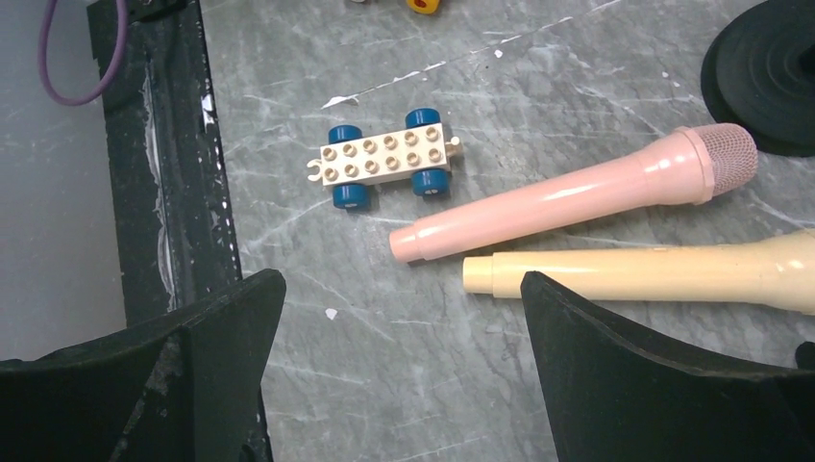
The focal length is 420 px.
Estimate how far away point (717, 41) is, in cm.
28.6
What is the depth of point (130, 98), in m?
0.406
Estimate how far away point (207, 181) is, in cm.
37.4
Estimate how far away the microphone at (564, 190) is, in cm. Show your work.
Physical span ≈ 21.2 cm
Opposite edges: (415, 222), (756, 151)
Apparent span = √((756 - 415)² + (222 - 151)²) = 348 px
Depth = focal length · physical span / apparent span = 420 · 21.2 / 348 = 25.6 cm
